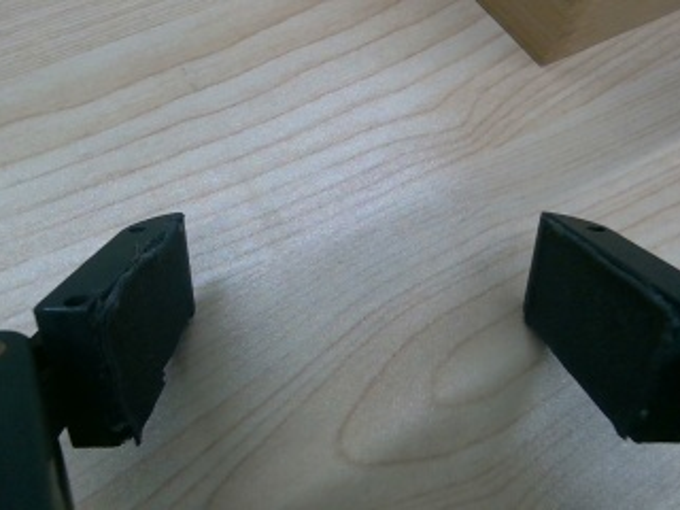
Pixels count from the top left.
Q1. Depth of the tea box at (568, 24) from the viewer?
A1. From the lens, the tea box at (568, 24) is about 12.5 cm away.

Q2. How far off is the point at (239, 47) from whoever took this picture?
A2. The distance between the lens and the point at (239, 47) is 13.6 cm.

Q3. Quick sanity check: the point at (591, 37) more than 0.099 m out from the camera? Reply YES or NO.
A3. YES

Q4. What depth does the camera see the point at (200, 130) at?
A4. From the lens, the point at (200, 130) is about 12.3 cm away.

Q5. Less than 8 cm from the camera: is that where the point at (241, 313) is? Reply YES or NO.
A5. NO

